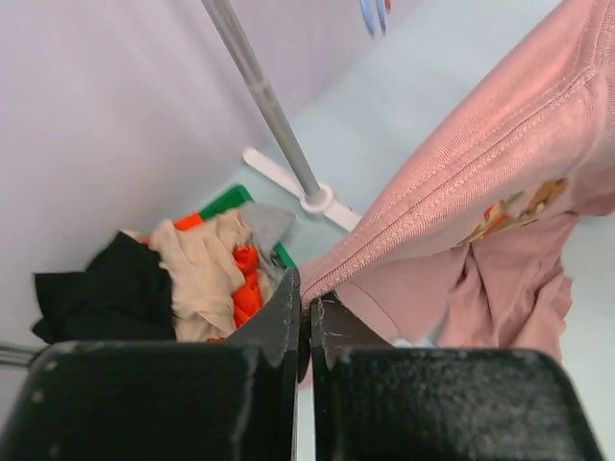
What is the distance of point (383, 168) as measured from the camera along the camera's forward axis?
0.60m

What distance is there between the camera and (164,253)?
52.9 cm

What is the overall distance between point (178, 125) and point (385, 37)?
1.452ft

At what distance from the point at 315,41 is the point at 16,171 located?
0.49m

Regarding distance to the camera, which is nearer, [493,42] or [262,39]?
[262,39]

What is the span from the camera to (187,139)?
59.7cm

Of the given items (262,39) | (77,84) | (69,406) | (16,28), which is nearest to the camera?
(69,406)

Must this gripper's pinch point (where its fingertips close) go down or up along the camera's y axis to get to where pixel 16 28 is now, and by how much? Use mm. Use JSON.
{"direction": "up", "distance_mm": 233}

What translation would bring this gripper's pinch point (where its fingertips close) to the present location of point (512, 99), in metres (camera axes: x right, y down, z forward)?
(0.070, -0.063, -0.024)

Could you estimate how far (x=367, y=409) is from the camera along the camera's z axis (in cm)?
3.2

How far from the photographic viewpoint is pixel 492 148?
0.12 metres

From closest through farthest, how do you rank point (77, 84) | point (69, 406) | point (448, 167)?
point (69, 406) < point (448, 167) < point (77, 84)

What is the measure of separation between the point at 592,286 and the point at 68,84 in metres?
0.67

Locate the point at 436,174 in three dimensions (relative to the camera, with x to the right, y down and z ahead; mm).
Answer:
(40, -19, 118)

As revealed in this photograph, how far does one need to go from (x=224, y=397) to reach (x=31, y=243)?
0.64 metres

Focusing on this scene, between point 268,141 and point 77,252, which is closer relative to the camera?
point 77,252

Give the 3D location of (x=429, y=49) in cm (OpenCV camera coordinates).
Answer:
(21.7, -33.7, 68.3)

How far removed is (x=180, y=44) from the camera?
1.650ft

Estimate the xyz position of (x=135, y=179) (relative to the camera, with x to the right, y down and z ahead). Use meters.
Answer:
(-0.272, -0.084, 0.581)

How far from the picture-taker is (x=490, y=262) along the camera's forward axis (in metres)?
0.44

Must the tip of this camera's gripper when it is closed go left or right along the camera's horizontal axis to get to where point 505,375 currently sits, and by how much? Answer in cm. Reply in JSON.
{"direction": "right", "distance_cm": 1.9}

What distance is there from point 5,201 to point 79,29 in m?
0.24

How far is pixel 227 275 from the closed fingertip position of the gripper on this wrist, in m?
0.36

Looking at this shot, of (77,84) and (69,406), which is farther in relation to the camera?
(77,84)

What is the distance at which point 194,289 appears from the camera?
1.512ft

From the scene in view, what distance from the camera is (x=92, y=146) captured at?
1.672ft

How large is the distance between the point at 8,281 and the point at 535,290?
28.09 inches
